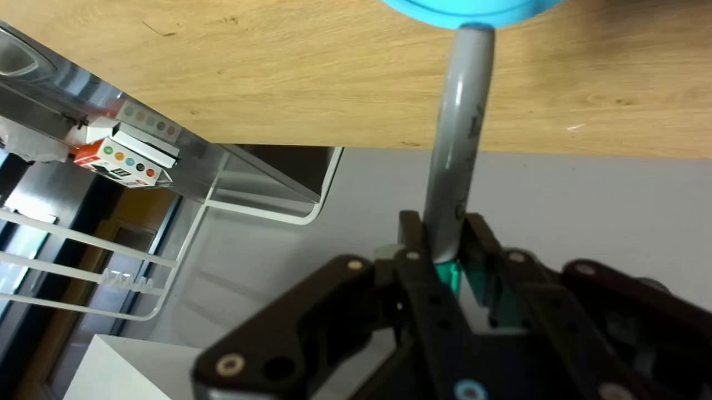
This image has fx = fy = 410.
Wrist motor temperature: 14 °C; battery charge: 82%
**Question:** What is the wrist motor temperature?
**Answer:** The wrist motor temperature is 14 °C.

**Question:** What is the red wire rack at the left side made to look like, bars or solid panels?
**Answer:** It has bars, but it's white, not red.

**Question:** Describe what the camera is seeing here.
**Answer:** A dark gripper is holding a grey marker-like object in front of a wooden surface, with part of a round blue item at the top edge. Below the wood is a plain grey area, and to the left are a white wire rack and a small white and red box with coloured dots.

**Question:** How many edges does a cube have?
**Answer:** A cube has 12 edges.

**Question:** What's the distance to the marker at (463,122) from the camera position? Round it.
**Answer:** 5 inches

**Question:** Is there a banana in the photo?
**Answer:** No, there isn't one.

